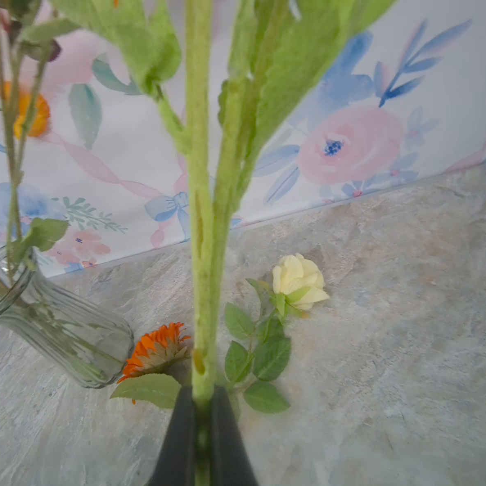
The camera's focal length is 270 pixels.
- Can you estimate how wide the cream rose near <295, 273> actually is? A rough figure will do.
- roughly 6 centimeters
